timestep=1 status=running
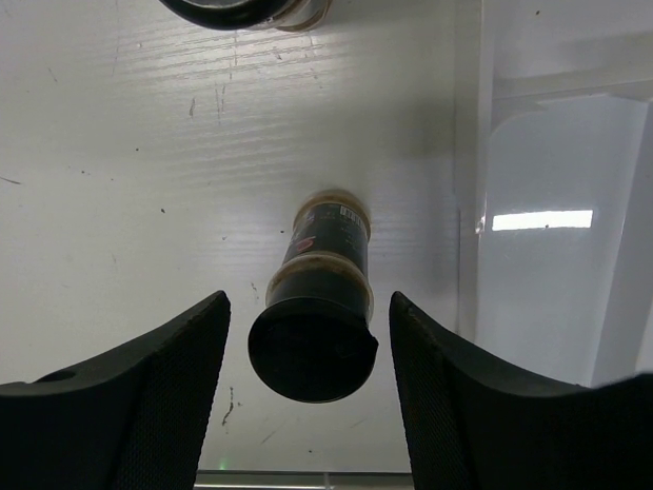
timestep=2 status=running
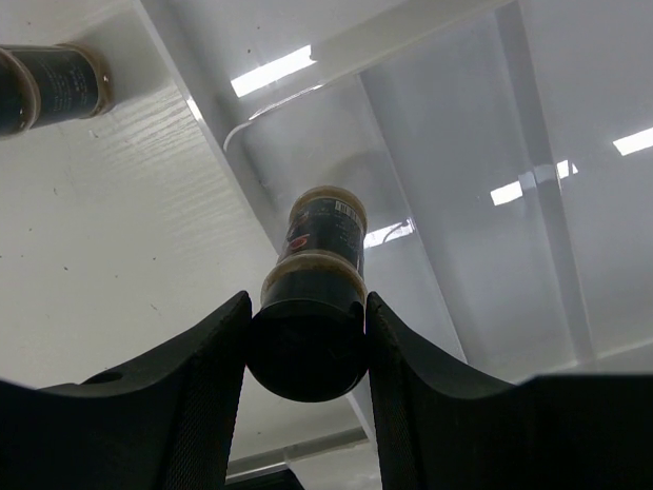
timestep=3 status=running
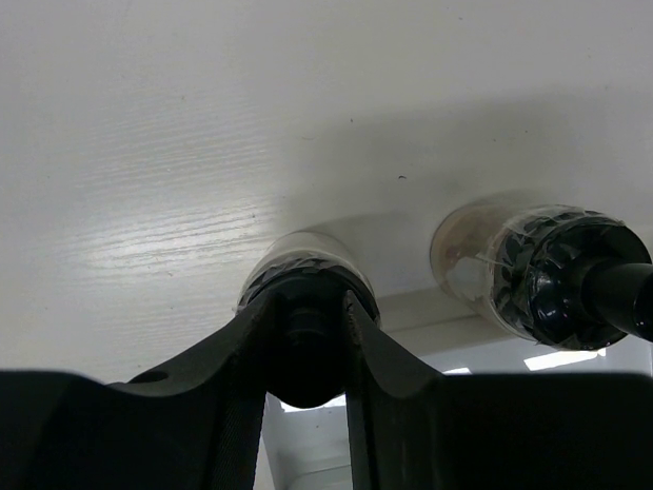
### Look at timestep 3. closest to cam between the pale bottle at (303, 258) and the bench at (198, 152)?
pale bottle

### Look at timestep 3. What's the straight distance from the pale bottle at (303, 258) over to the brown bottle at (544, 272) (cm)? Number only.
9.4

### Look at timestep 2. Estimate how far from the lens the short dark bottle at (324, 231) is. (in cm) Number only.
16.9

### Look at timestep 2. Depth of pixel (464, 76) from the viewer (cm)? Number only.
23.2

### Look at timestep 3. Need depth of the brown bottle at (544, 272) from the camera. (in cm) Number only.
15.9

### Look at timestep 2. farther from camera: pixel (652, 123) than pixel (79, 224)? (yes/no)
No.

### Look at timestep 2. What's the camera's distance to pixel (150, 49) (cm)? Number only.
23.3

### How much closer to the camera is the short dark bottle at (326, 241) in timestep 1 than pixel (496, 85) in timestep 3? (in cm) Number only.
9.6

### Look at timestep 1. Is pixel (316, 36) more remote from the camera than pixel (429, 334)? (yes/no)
Yes.

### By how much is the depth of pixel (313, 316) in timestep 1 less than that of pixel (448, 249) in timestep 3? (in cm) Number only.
11.8

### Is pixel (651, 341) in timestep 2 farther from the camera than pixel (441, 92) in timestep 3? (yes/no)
Yes.

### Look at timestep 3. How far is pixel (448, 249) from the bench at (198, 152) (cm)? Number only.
16.1

